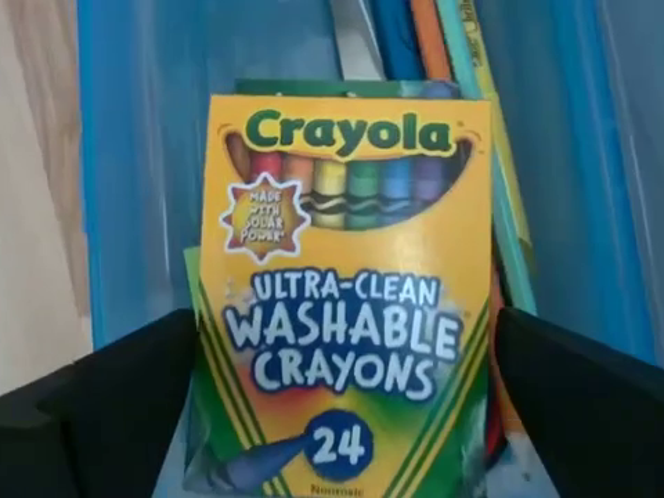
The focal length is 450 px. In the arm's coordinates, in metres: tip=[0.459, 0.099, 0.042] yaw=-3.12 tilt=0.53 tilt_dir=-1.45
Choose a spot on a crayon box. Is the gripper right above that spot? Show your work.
Crayon box: pixel (345, 289)
Spot straight below the gripper: (348, 327)
Error right in the image ~ -0.001 m
Error up in the image ~ 0.008 m
Image right, in the arm's axes = (cos(yaw), sin(yaw)) = (cos(-3.12), sin(-3.12)) = (-1.000, -0.022)
Image up, in the arm's axes = (-sin(yaw), cos(yaw)) = (0.022, -1.000)
Move = error right * image right + error up * image up = -0.001 * (-1.000, -0.022) + 0.008 * (0.022, -1.000) = (0.001, -0.008) m
New position = tip + move = (0.459, 0.099) + (0.001, -0.008) = (0.460, 0.091) m
Length of the move = sqrt(0.001**2 + (-0.008)**2) = 0.008 m
Lined up (within 0.02 m)? 0.008 < 0.02, so yes
